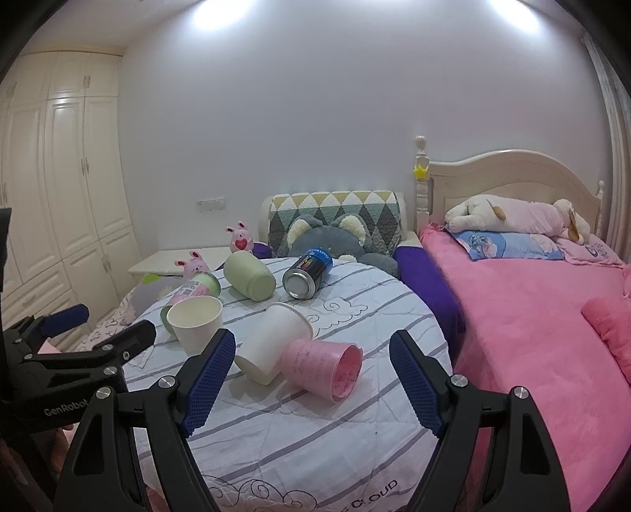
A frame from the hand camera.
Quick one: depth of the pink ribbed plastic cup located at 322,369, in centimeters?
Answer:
22.1
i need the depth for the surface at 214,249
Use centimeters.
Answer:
155.1
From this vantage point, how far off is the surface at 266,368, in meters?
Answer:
0.245
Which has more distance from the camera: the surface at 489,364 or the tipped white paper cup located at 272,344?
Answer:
surface at 489,364
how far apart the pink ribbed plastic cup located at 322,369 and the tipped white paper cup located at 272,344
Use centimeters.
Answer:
6.9
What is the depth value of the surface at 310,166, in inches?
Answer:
49.0
